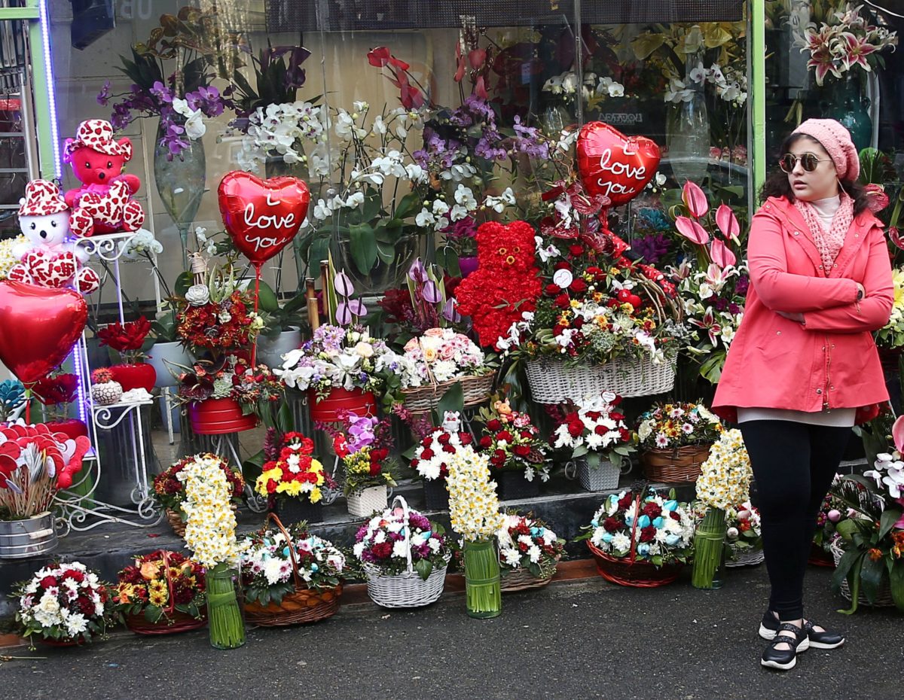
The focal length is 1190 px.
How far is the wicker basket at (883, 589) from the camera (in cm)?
448.4
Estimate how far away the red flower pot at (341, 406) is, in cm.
526.2
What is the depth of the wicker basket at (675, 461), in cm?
536.7
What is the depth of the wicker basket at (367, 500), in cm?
510.9
